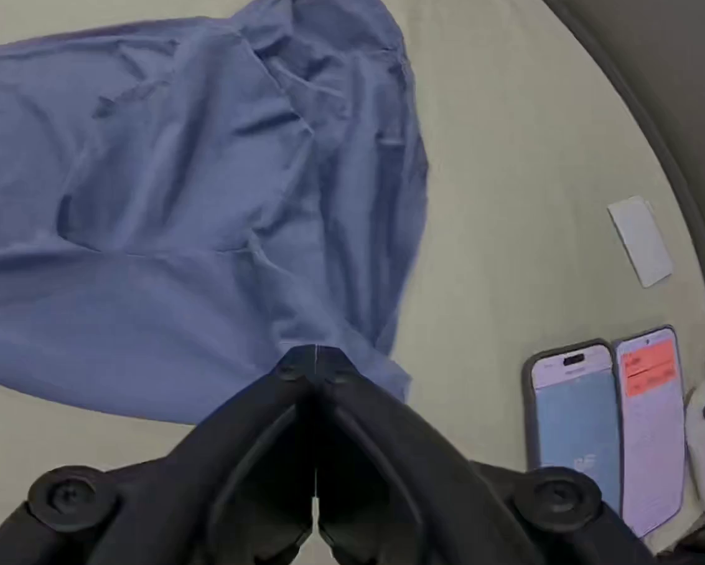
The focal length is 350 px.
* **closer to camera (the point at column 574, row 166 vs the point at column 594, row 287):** point at column 594, row 287
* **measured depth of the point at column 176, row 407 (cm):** 16.7
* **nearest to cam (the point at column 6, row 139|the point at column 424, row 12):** point at column 6, row 139
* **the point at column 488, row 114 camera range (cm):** 29.1
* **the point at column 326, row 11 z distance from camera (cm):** 29.3
